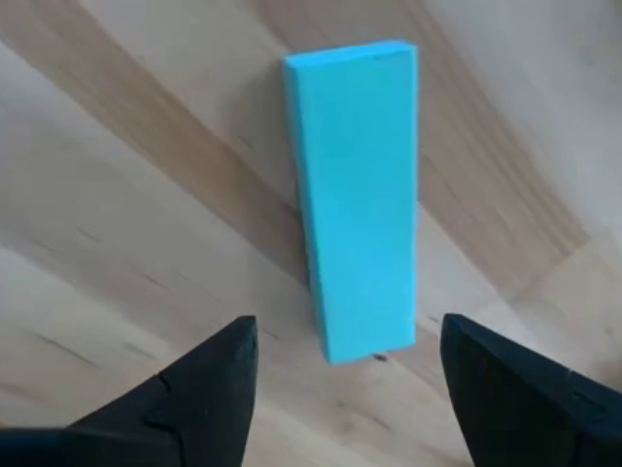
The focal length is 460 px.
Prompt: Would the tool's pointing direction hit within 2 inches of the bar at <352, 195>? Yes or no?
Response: yes

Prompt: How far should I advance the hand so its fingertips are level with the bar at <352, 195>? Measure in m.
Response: It's 0.020 meters.

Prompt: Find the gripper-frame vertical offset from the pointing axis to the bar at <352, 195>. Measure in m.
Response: The gripper should go 0.029 meters up.

